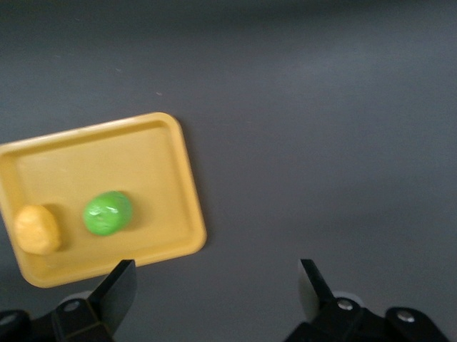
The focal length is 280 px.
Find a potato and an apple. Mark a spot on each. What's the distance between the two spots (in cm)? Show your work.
Potato: pixel (37, 230), depth ~ 47.1 cm
Apple: pixel (107, 212), depth ~ 46.7 cm
Difference in the image plane ~ 12.7 cm
Depth difference = 47.1 - 46.7 = 0.4 cm
Straight-line distance = sqrt(difference in the image plane**2 + depth difference**2) = sqrt(12.7**2 + 0.4**2) = 12.7 cm
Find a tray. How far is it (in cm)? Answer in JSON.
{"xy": [143, 154], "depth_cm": 51.7}
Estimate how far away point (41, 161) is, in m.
0.503
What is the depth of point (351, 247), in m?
0.569
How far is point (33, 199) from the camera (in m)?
0.509
